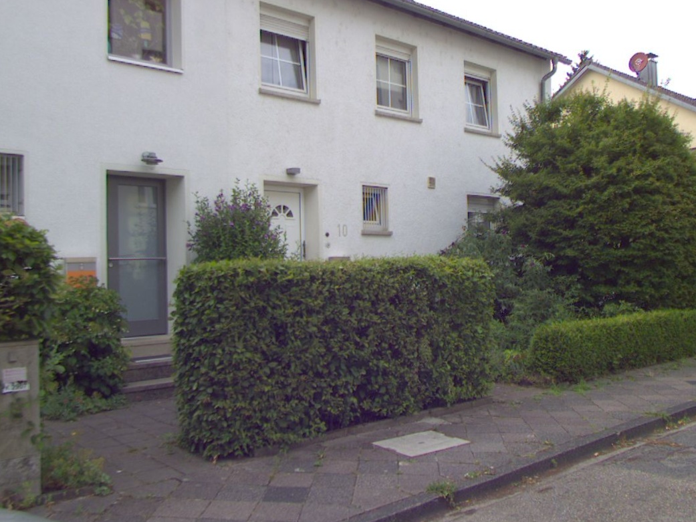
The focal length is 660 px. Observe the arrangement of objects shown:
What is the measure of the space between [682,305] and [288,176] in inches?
259

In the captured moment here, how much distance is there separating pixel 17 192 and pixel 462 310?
5461 millimetres

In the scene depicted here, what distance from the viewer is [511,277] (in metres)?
10.8

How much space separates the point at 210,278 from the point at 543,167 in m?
7.43

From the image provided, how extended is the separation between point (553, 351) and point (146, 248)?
557cm

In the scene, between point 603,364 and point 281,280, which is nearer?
point 281,280

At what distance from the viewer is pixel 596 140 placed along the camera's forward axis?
10371mm

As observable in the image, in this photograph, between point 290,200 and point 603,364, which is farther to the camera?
point 290,200

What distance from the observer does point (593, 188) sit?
1014 cm

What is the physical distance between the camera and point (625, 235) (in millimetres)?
10469

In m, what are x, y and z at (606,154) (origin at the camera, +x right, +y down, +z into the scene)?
(3.96, -1.57, 10.14)

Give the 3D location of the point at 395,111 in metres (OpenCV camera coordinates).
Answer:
(0.86, -2.59, 11.90)

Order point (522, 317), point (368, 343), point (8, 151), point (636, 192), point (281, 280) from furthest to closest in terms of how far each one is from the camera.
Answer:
1. point (636, 192)
2. point (522, 317)
3. point (8, 151)
4. point (368, 343)
5. point (281, 280)

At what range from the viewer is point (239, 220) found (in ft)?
28.6

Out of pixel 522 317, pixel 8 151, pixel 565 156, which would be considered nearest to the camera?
pixel 8 151

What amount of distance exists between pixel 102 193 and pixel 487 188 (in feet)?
25.9

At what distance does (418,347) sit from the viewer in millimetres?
6714

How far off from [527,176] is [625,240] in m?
1.88

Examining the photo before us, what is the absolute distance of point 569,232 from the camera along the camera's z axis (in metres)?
10.7

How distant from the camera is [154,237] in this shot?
929cm

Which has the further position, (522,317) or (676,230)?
(676,230)

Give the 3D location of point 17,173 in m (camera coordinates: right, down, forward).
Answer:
(-4.00, -1.02, 8.02)

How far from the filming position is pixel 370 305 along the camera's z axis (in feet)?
21.3
